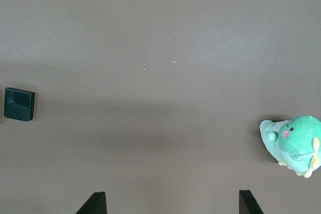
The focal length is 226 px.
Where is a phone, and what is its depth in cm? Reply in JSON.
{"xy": [19, 103], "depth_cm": 61.0}
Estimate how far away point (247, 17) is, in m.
0.578
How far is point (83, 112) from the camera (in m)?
0.634
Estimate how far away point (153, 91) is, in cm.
61.8
